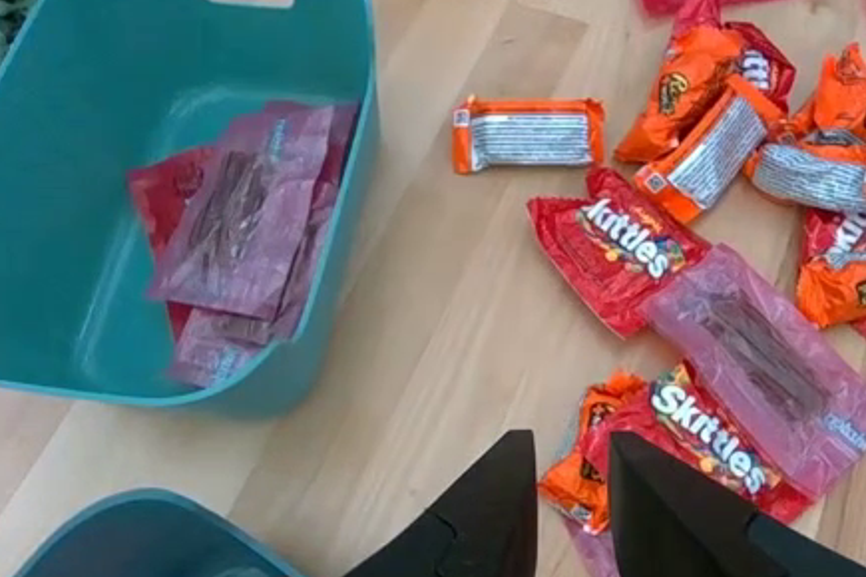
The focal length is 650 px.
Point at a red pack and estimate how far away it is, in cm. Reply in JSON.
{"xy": [620, 247], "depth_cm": 30.2}
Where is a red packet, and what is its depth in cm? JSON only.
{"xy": [815, 414], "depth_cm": 28.1}
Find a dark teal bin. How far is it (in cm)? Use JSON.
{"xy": [22, 313], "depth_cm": 27.5}
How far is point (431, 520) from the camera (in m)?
0.07
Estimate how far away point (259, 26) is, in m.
0.31
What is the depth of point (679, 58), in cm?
32.2
